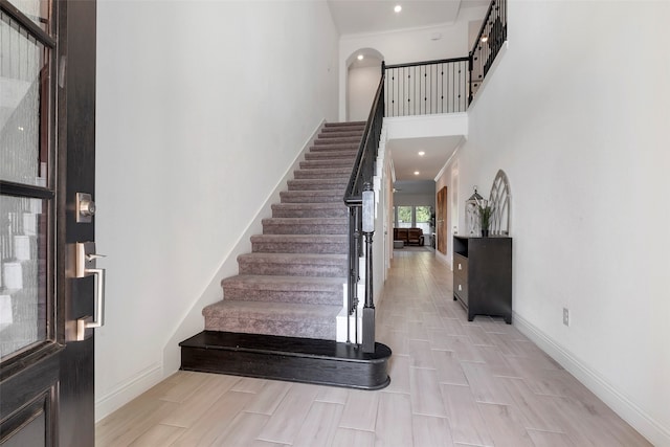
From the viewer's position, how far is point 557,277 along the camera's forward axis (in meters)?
2.27

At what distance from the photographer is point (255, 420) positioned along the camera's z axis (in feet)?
5.16

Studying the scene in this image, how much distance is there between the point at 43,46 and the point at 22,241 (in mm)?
453

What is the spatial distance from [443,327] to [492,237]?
1044 millimetres

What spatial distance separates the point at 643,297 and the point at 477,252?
5.38ft

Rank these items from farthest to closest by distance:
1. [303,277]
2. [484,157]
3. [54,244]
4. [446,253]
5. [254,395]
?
[446,253] → [484,157] → [303,277] → [254,395] → [54,244]

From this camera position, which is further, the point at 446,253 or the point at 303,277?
the point at 446,253

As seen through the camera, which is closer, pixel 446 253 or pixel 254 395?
pixel 254 395

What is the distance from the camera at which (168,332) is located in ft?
6.61

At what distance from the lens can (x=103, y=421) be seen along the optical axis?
60.7 inches

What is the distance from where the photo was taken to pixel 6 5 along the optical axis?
0.61 m

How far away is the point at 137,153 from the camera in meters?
1.74

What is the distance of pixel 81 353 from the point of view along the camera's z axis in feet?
2.71

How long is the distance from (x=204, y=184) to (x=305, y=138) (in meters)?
2.98

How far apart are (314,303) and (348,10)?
673 centimetres

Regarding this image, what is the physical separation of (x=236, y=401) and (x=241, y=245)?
153 cm

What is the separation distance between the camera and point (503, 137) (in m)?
3.47

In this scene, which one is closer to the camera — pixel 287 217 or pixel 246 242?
pixel 246 242

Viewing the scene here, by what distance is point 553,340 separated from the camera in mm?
2307

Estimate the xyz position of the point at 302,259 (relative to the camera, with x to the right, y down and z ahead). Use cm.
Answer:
(-30, 33, 285)

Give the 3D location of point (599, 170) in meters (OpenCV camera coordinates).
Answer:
(1.55, -0.31, 1.81)

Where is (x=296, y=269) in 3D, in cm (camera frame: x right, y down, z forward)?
(-35, 42, 282)

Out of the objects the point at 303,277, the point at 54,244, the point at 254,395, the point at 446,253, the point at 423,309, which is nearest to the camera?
the point at 54,244
